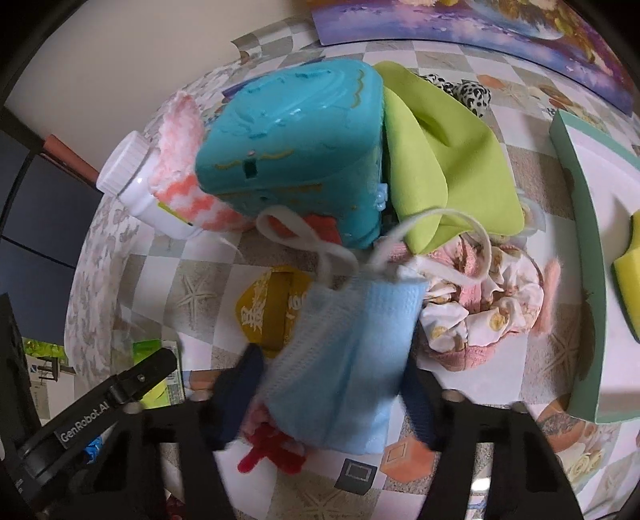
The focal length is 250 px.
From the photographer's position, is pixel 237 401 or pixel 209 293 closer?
pixel 237 401

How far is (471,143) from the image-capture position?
0.112 m

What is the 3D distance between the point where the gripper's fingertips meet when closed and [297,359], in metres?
0.027

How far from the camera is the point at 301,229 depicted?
0.110m

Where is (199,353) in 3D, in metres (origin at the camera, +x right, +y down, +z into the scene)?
(-0.093, 0.054, 0.161)

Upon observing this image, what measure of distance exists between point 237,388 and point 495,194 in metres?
0.162

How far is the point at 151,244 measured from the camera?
0.219m

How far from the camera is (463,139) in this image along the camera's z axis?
115 millimetres

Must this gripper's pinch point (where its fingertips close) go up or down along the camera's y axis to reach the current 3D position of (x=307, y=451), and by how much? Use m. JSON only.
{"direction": "down", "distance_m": 0.064}

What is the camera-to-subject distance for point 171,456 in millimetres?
144

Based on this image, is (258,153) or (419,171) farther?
(419,171)

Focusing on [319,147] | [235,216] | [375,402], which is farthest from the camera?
[235,216]

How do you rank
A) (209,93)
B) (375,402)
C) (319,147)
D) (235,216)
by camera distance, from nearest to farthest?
(319,147)
(375,402)
(235,216)
(209,93)

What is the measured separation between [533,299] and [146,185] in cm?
24.2

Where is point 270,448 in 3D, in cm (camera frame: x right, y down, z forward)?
(-3.0, 9.2, 11.2)

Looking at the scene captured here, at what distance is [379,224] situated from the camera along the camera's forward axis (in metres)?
0.126

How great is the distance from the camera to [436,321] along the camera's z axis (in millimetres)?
102

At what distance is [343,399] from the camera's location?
0.312ft

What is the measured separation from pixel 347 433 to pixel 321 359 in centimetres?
3.6

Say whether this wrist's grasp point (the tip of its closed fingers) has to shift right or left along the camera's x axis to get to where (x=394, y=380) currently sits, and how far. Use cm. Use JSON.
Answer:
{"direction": "right", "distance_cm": 2.8}

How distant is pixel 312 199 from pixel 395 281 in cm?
4.6

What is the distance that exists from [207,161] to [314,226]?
0.184 ft

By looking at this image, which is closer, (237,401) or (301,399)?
(237,401)

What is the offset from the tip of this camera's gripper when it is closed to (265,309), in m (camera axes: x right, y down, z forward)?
(-0.033, -0.021, 0.004)

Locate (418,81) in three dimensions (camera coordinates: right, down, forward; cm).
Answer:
(5.5, -11.7, 10.0)

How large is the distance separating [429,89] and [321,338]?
0.492 ft

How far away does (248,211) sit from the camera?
10.3 centimetres
